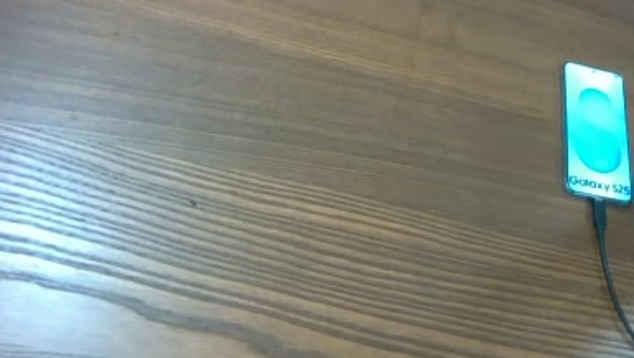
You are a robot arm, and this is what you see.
(1) The spot at pixel (483, 294) further away than the spot at pixel (289, 42)? Answer yes or no.
Solution: No
(2) Estimate how far from the lens the spot at pixel (504, 40) is. Reply in plain English.
Solution: About 20.6 in.
(3) Check: the spot at pixel (432, 218) nearer than 38 in to camera? Answer yes or no.
Solution: Yes
(4) Let me know whether the spot at pixel (422, 56) is farther from the camera than 12 in. Answer yes or no.
Solution: Yes
(5) For the log: distance between the spot at pixel (432, 218) and the spot at pixel (422, 56)? Reply in plain English.
Solution: approx 6.3 in
